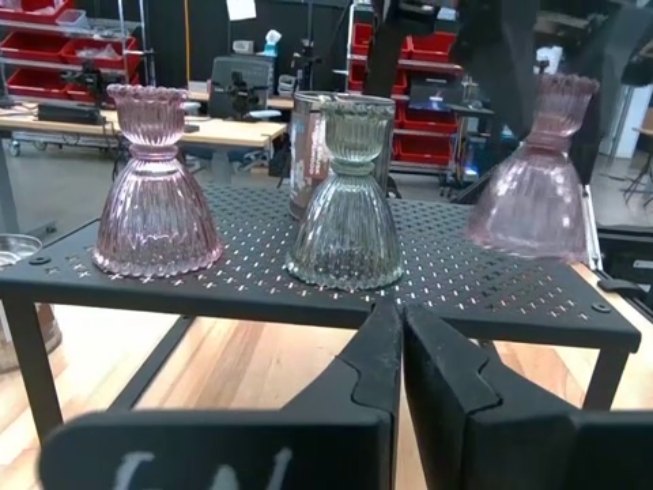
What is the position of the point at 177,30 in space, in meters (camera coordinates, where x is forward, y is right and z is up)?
(3.654, -1.191, 1.725)

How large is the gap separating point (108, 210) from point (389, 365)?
0.20 metres

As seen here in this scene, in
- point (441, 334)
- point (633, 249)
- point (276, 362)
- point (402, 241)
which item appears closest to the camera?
point (441, 334)

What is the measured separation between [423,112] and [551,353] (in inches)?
158.33

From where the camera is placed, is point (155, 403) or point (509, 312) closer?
point (509, 312)

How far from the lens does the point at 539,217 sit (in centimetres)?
21.4

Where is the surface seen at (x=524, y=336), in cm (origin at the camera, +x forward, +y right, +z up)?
(20.6, 9.6, -4.5)

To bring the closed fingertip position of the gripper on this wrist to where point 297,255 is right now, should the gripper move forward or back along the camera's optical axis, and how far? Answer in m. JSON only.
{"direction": "forward", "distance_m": 0.131}

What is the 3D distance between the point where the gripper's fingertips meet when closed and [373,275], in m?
0.12

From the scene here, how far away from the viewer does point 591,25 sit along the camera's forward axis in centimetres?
23.1

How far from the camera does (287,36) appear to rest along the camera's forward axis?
3.60 metres

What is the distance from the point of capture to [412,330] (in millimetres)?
89

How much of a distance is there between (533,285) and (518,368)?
0.18 meters

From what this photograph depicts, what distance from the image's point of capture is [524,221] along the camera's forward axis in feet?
0.72

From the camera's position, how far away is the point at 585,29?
23.5 centimetres

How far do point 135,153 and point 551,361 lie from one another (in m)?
0.39

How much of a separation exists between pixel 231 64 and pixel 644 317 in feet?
8.20

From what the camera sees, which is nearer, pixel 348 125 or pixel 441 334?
pixel 441 334

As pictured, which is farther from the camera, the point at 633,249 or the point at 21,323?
the point at 633,249

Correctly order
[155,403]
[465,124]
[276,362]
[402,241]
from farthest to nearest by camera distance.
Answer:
[465,124], [276,362], [155,403], [402,241]

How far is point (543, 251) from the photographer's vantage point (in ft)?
0.71

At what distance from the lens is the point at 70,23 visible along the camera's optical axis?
3.65 m

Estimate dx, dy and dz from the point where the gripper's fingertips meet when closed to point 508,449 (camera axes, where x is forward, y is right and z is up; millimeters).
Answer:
(-61, 1, -3)

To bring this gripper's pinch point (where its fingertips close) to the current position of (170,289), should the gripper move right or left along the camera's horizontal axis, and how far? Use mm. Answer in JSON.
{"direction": "left", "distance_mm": 94}

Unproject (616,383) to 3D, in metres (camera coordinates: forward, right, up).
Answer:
(0.212, 0.149, -0.071)

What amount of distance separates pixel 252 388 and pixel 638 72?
0.36 meters

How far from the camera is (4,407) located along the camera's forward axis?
327 millimetres
